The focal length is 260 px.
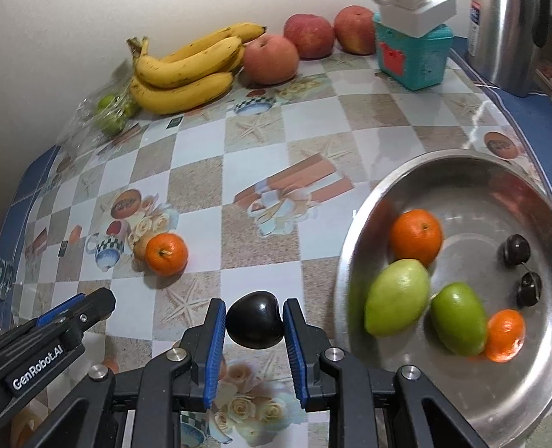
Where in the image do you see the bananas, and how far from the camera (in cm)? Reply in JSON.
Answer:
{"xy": [185, 73], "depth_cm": 28.7}

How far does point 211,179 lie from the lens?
9.97 inches

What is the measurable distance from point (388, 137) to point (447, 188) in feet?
0.26

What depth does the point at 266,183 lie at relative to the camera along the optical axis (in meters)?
0.23

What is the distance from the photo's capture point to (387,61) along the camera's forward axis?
0.26 meters

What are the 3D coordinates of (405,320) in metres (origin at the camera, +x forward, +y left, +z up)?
(0.135, -0.080, -0.057)

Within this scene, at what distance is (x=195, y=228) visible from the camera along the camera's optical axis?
0.23 meters

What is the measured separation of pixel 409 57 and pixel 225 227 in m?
0.28

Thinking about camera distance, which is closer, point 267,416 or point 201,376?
point 201,376

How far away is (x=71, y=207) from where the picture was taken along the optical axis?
31.0 cm

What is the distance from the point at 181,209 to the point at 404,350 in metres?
0.23

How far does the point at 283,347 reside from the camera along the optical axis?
17.1 cm

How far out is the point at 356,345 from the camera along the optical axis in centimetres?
13.9

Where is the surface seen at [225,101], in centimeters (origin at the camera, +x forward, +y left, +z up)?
(31.5, 6.4, 16.6)

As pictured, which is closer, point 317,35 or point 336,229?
point 336,229

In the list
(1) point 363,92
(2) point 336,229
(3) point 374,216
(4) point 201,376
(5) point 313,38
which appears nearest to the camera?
(4) point 201,376

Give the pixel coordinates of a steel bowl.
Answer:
(505, 388)

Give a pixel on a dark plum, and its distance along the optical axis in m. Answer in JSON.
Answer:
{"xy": [255, 324], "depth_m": 0.110}

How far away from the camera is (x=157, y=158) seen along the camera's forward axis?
29.3cm

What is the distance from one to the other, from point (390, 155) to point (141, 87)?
1.161 ft
